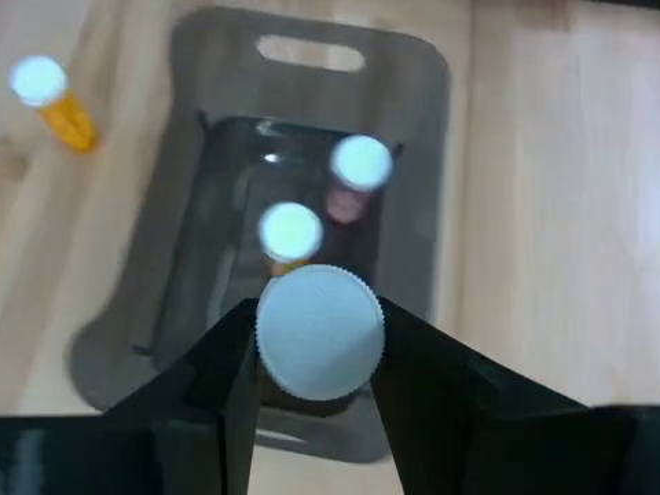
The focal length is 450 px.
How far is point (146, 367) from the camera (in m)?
0.248
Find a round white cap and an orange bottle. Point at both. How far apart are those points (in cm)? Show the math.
Round white cap: at (319, 311), depth ≈ 9.1 cm
Orange bottle: at (39, 80), depth ≈ 23.6 cm
Gap across the image ≈ 17.0 cm
Depth gap = 23.6 - 9.1 = 14.5 cm
Total distance = √(gap across the image² + depth gap²) = √(17.0² + 14.5²) = 22.3 cm
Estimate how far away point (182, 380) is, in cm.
6.5
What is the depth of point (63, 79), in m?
0.239
